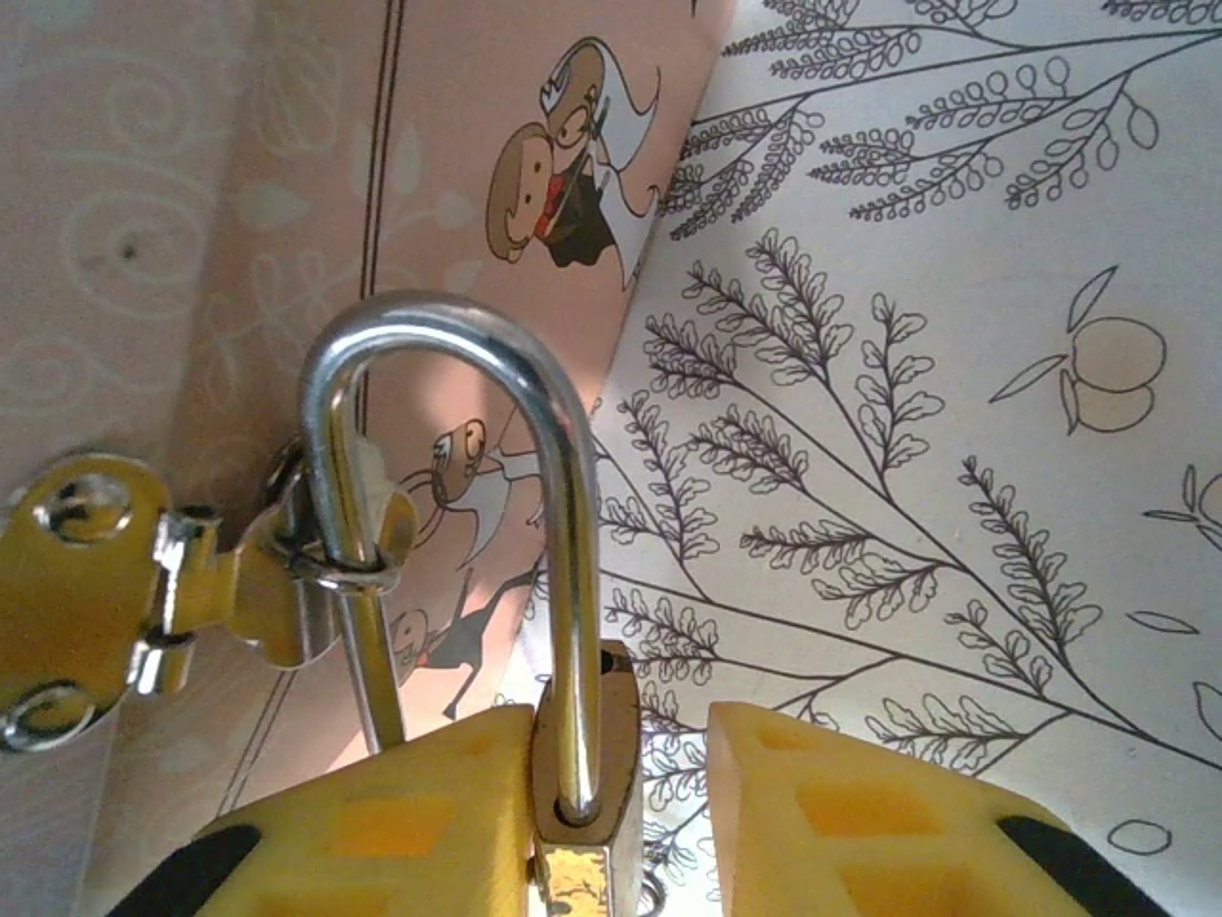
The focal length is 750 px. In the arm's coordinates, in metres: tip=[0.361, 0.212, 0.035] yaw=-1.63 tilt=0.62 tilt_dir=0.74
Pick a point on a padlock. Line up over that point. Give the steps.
Padlock: at (589, 751)
Where the gripper would land: (626, 742)
Offset right in the image ≈ 0.006 m, ignoring height (the point only appears left of the landing spot because of the viewpoint)
Offset up in the image ≈ 0.006 m
Image right, in the arm's axes = (cos(yaw), sin(yaw)) = (cos(-1.63), sin(-1.63)) = (-0.059, -0.998)
Image up, in the arm's axes = (-sin(yaw), cos(yaw)) = (0.998, -0.059)
Move = offset right * image right + offset up * image up = 0.006 * (-0.059, -0.998) + 0.006 * (0.998, -0.059) = (0.006, -0.006) m
Target = tip + move = (0.361, 0.212) + (0.006, -0.006) = (0.367, 0.206) m
Length of the move = sqrt(0.006^2 + (-0.006)^2) = 0.008 m
Lined up before the move (within 0.02 m)? 0.008 < 0.02, so yes
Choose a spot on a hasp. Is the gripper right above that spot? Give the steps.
Hasp: at (115, 595)
Where the gripper would land: (626, 742)
Offset right in the image ≈ -0.014 m
Offset up in the image ≈ 0.027 m
Image right, in the arm's axes = (cos(yaw), sin(yaw)) = (cos(-1.63), sin(-1.63)) = (-0.059, -0.998)
Image up, in the arm's axes = (-sin(yaw), cos(yaw)) = (0.998, -0.059)
Move = offset right * image right + offset up * image up = -0.014 * (-0.059, -0.998) + 0.027 * (0.998, -0.059) = (0.028, 0.012) m
Target = tip + move = (0.361, 0.212) + (0.028, 0.012) = (0.389, 0.224) m
Length of the move = sqrt(0.028^2 + 0.012^2) = 0.030 m
Lined up (within 0.02 m)? 0.030 >= 0.02, so no
